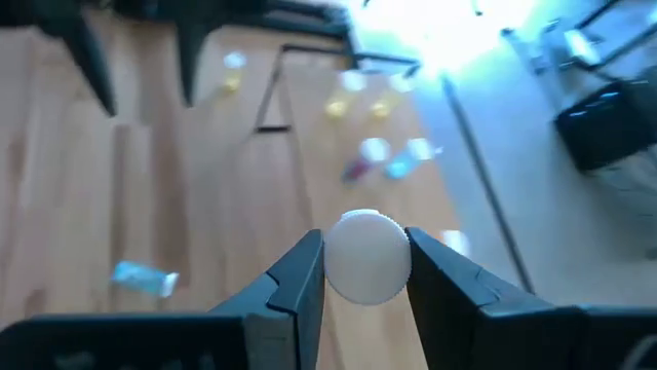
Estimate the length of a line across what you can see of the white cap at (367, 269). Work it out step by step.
Actual size ≈ 2.6 cm
Opposite edges: (367, 210), (367, 304)
Size in pixels = 304 − 210 = 94 px
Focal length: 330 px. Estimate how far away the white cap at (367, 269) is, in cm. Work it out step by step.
Depth = focal length × actual size ÷ size in pixels = 330 × 2.6 ÷ 94 = 9.1 cm
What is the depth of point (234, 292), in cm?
42.4
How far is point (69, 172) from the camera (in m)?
0.41
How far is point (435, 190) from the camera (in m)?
0.42
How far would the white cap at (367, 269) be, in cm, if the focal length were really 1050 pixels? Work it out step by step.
Depth = focal length × actual size ÷ size in pixels = 1050 × 2.6 ÷ 94 = 29.0 cm
